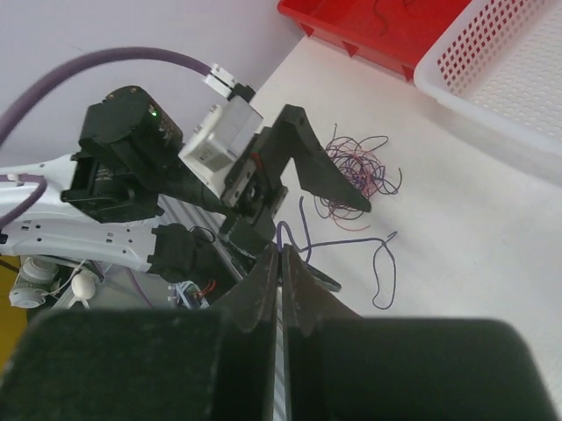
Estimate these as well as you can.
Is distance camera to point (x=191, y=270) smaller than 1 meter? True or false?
True.
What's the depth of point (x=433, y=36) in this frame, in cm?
59.7 centimeters.
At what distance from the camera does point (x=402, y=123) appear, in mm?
572 millimeters.
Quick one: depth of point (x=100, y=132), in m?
0.269 meters.
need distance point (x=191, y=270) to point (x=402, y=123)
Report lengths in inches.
17.1 inches.
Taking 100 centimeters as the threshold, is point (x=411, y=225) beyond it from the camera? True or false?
False.
